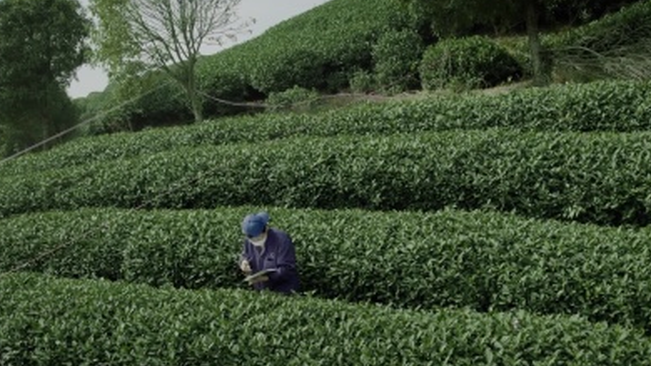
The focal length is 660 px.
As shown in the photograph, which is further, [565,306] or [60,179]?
[60,179]

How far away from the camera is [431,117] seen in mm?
12579

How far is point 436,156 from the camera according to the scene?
34.1 feet

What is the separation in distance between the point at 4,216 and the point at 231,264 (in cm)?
772

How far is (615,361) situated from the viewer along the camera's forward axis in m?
5.37

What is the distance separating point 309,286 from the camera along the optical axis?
8559 millimetres

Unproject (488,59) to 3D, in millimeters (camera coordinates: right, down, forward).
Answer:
(3894, -2940, 15938)

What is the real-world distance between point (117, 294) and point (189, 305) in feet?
3.78

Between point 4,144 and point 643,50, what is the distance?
63.5ft

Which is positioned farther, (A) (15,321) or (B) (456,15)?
(B) (456,15)

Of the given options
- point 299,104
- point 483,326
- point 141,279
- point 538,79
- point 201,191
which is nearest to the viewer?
point 483,326

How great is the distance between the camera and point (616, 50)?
47.4ft

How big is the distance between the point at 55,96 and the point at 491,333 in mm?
18864

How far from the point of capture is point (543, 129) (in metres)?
11.3

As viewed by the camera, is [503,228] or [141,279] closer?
[503,228]

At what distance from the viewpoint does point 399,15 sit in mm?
21275

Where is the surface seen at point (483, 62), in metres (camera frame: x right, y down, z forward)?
(3.76, -2.85, 15.87)

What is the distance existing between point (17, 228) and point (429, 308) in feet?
25.5

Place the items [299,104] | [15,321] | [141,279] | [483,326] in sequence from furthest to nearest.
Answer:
[299,104], [141,279], [15,321], [483,326]

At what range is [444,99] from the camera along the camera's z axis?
13083 mm

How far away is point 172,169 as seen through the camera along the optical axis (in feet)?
42.1

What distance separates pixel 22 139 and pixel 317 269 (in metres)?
16.9

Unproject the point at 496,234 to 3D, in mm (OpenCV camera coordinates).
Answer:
(2089, 635, 8019)
